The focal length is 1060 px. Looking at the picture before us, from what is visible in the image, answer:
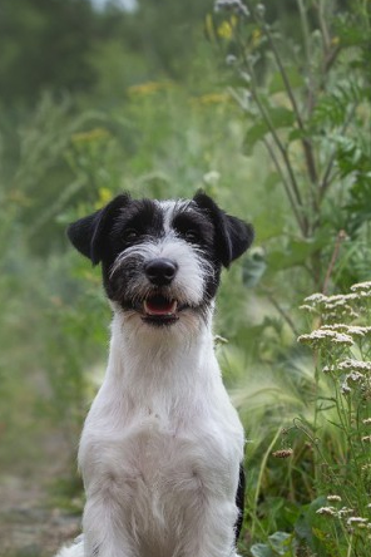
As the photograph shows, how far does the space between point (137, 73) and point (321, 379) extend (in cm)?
1397

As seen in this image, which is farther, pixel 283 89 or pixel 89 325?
pixel 89 325

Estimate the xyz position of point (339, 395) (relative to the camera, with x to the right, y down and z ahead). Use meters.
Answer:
(0.52, 0.40, 3.57)

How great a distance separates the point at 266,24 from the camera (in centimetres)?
537

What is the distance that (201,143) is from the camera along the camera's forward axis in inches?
303

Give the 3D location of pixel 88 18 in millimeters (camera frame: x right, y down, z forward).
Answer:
(-3011, -8061, 32787)

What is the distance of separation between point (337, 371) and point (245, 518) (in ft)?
5.74

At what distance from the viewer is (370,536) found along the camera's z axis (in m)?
3.29

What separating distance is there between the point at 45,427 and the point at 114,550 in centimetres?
596

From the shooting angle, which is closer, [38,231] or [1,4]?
[38,231]

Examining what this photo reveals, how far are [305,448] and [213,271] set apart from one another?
4.44 ft

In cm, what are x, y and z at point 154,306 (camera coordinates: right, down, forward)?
(-11, 10, 387)

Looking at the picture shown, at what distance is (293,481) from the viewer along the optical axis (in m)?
5.12

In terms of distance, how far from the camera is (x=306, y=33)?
5519 millimetres

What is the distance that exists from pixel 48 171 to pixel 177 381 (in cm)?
1509

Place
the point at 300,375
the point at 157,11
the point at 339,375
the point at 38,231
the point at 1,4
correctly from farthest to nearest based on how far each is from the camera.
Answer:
the point at 1,4 > the point at 157,11 > the point at 38,231 > the point at 300,375 > the point at 339,375

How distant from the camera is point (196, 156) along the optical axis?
723cm

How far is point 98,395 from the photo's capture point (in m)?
4.09

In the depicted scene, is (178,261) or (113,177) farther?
(113,177)

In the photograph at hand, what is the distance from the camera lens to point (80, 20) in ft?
107

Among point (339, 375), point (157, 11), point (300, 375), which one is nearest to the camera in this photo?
point (339, 375)

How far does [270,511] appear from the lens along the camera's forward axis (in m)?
4.72

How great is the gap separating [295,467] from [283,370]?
0.46 m
